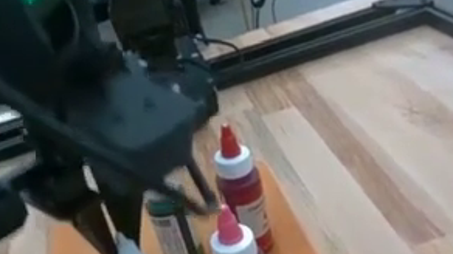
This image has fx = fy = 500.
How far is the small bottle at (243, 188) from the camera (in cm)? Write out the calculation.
Real size ~ 3.1 cm
Edge pixels: (221, 194), (260, 185)
Size in the image = sqrt((260 - 221)**2 + (194 - 185)**2) = 40 px
Depth = focal length * real size / size in the image = 500 * 3.1 / 40 = 38.8 cm
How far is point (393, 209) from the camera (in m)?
0.429
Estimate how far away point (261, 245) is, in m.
0.422
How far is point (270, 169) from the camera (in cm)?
52.5
